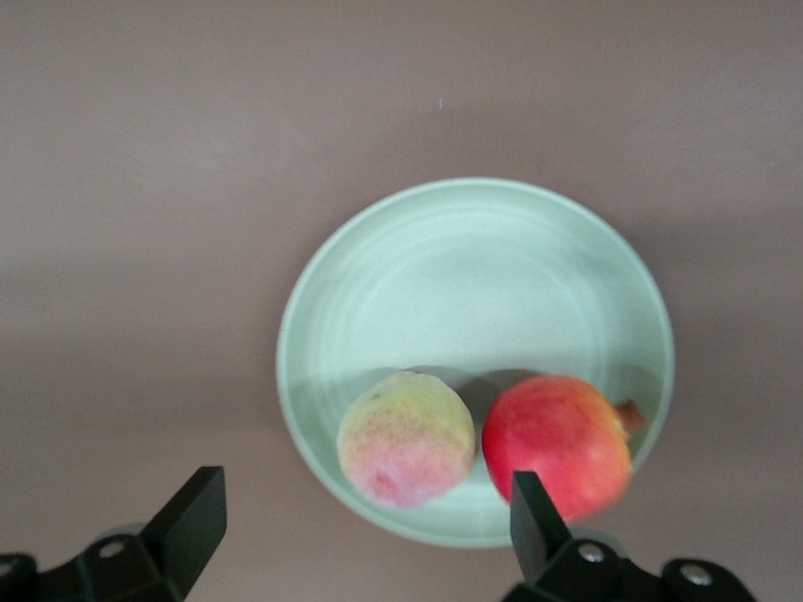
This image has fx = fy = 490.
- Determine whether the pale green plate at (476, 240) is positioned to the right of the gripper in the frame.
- yep
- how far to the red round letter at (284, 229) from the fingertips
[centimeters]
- not in this picture
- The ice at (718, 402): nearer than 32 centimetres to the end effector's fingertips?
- not found
